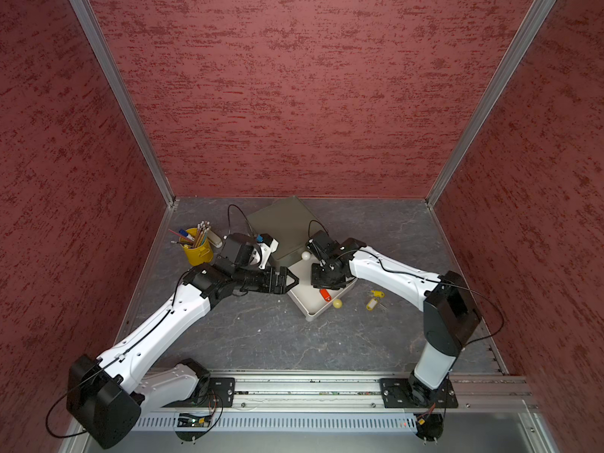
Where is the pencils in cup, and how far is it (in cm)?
(195, 241), 93.7 cm
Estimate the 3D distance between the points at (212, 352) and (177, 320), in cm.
42.5
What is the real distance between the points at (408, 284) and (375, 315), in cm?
43.5
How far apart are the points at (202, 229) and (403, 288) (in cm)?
63.8
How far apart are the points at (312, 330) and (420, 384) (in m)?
0.33
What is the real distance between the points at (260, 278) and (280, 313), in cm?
29.9
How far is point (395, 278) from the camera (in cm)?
53.4
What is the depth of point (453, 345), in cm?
47.0
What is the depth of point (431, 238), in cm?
110.8
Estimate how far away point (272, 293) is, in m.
0.65
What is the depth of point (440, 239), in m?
1.15
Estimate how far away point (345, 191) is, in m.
1.23
